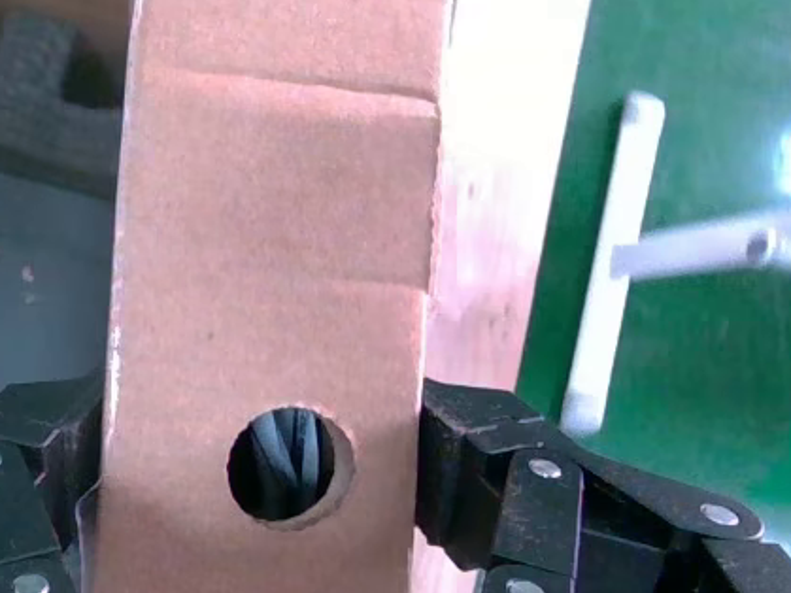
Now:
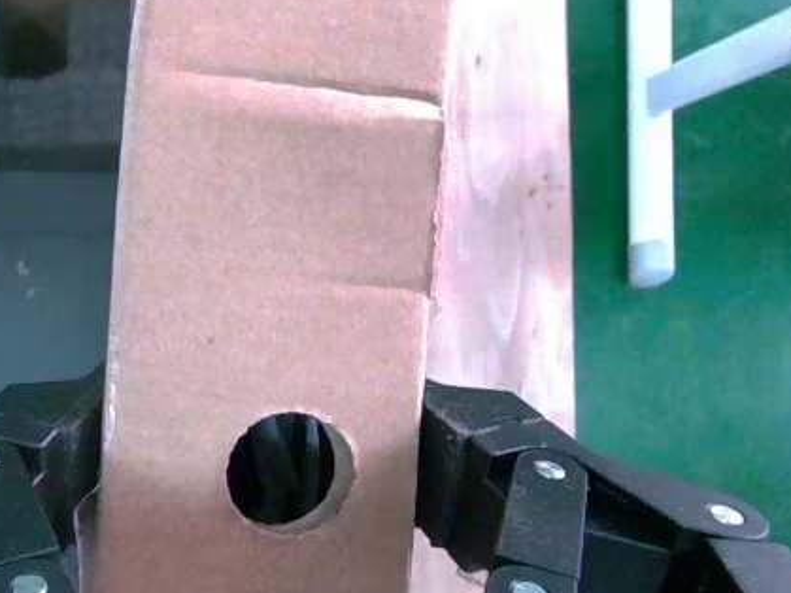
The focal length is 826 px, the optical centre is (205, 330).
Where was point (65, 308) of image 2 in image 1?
[57, 320]
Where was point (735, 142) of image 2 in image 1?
[678, 321]
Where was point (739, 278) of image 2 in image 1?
[656, 445]
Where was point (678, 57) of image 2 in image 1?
[645, 234]
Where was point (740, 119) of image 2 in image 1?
[687, 302]
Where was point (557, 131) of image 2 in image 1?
[526, 271]
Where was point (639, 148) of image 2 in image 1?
[593, 306]
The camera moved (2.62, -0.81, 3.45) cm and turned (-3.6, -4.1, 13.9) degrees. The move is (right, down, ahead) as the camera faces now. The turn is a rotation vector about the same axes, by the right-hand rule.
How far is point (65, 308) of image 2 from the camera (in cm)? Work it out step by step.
Match in image 1: (57, 320)
Lens distortion: small
Without the rotation = (57, 320) rotated by (3.6, 4.1, -13.9) degrees = (112, 297)
Parallax in x = 112 - 65 = 47 px
Pixels from centre = 112 - 205 = -93 px
Depth = (focal length · move right - pixels from centre · move ahead) / parallax = (826 · 2.62 - (-93) · 3.45) / 47 = (2164.12 - (-320.85)) / 47 = 2484.97 / 47 = 52.9 cm
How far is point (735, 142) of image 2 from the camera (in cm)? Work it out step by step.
Match in image 1: (678, 321)
Lens distortion: small
Without the rotation = (678, 321) rotated by (3.6, 4.1, -13.9) degrees = (740, 141)
Parallax in x = 740 - 735 = 5 px, too small to triangulate
Estimated depth ≈ 123.3 cm
